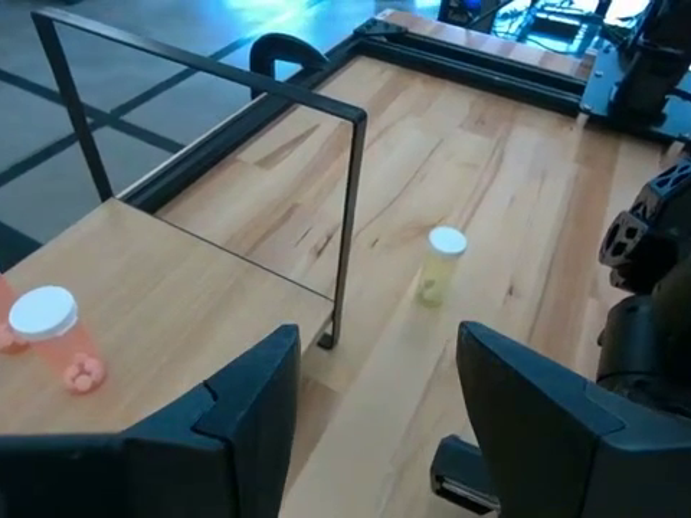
- camera-nearest of the spot at (313, 274) and the spot at (45, 265): spot at (45, 265)
- camera depth of the spot at (657, 236) (mm): 251
- the spot at (552, 200) depth (mm): 467
